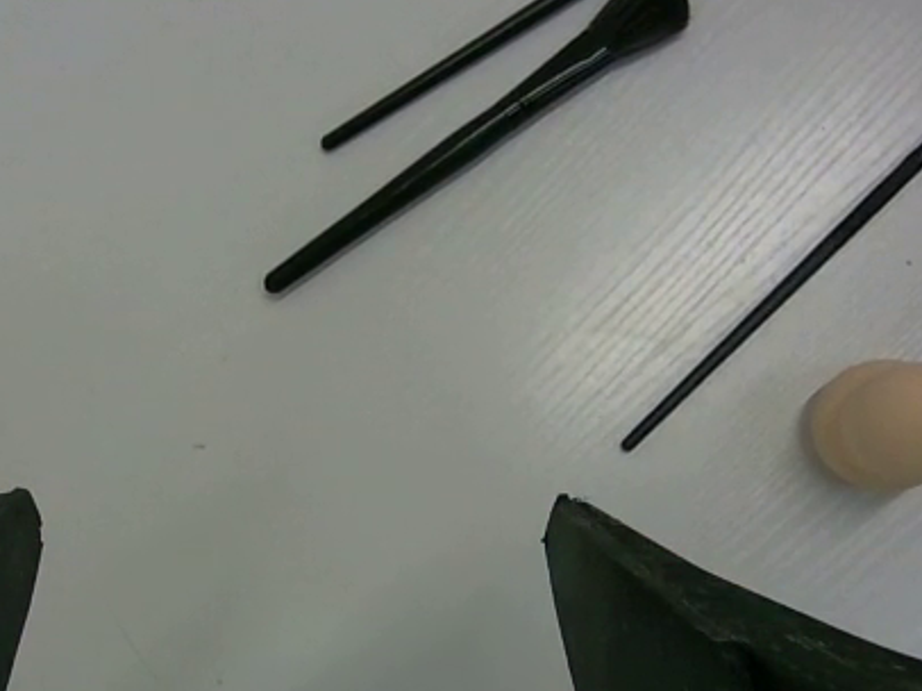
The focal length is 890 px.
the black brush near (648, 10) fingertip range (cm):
23.9
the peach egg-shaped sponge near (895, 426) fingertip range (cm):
18.2
